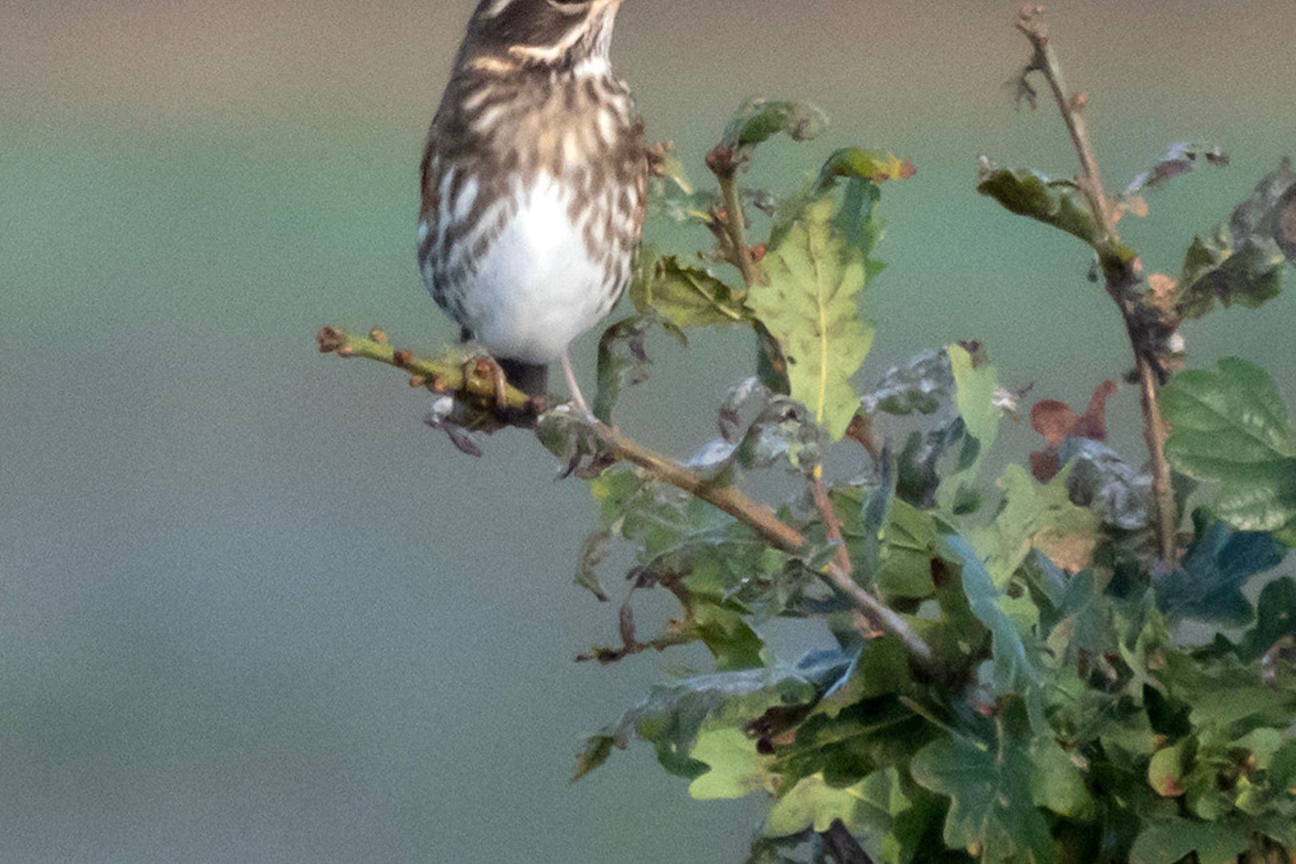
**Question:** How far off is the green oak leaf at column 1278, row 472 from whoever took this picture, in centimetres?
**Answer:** 91.5 cm.

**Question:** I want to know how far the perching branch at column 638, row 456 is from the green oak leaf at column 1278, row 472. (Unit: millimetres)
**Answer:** 198 mm.

